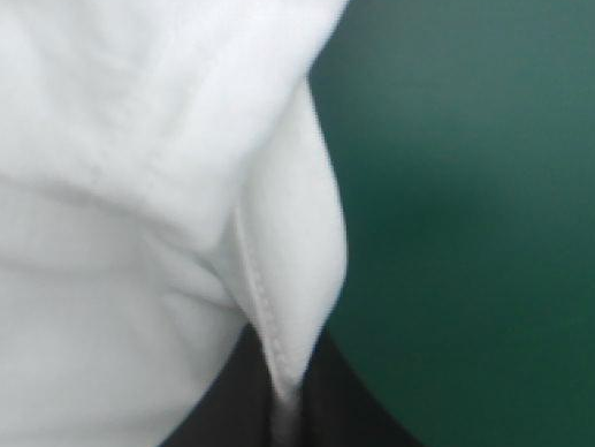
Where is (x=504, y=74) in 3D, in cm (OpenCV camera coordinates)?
(4.7, -3.4, 13.2)

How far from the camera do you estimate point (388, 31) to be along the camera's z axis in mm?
127

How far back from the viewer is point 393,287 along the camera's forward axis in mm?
154

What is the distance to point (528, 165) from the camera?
0.463ft

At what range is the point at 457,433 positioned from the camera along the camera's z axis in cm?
17.3

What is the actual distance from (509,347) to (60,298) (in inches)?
4.77

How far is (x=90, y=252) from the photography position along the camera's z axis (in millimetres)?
139

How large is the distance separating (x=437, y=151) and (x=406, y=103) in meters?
0.015

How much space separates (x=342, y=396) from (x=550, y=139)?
0.087 metres

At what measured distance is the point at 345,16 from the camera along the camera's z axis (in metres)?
0.126

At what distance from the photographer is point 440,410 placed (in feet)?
0.556

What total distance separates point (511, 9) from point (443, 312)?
0.078 metres

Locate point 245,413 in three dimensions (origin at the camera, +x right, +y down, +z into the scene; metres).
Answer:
(-0.008, 0.028, 0.084)

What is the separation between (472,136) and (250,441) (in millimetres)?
92

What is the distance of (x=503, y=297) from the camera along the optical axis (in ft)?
0.510

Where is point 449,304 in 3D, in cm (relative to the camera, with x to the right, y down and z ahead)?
(4.1, 2.2, 15.6)

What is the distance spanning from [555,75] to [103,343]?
127 millimetres

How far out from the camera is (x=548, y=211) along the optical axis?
14.6 cm
